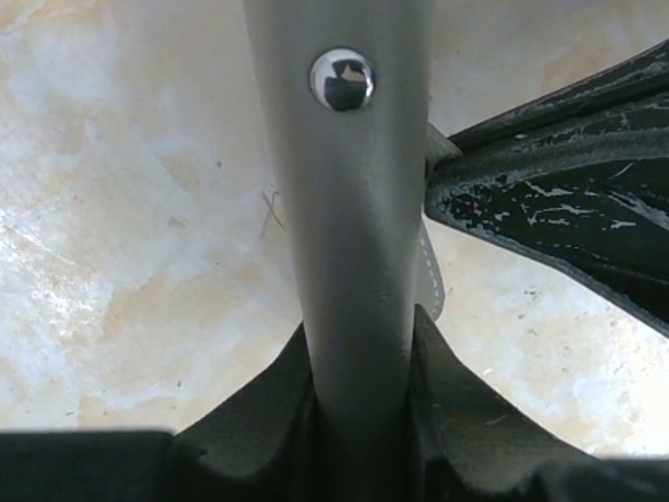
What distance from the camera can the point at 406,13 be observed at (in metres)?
0.069

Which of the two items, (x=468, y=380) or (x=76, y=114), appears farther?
(x=76, y=114)

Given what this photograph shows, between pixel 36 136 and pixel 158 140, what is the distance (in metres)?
0.025

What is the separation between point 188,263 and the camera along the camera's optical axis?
0.162 meters

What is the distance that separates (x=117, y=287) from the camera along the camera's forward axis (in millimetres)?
162

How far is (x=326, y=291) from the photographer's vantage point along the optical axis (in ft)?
0.274

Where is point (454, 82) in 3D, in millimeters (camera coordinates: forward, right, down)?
(153, 27, -38)

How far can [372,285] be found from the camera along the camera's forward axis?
83 mm

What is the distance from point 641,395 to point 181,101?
156 millimetres

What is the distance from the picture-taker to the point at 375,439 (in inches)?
3.77

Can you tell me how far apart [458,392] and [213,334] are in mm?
89

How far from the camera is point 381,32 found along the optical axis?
0.223ft

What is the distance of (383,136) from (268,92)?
13 mm

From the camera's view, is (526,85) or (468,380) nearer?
(468,380)

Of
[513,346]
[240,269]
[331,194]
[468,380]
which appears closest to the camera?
[331,194]

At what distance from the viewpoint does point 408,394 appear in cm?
9.9

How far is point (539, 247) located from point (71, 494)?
0.106 meters

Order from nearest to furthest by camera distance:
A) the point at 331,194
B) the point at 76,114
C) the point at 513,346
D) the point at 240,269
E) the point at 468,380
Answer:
the point at 331,194 < the point at 468,380 < the point at 76,114 < the point at 240,269 < the point at 513,346

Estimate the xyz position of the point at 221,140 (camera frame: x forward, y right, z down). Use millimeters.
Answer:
(151, -25, -24)

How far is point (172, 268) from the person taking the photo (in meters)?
0.162

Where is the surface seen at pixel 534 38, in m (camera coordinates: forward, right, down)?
(0.152, 0.046, -0.049)

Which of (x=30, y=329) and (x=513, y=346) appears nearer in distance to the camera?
(x=30, y=329)
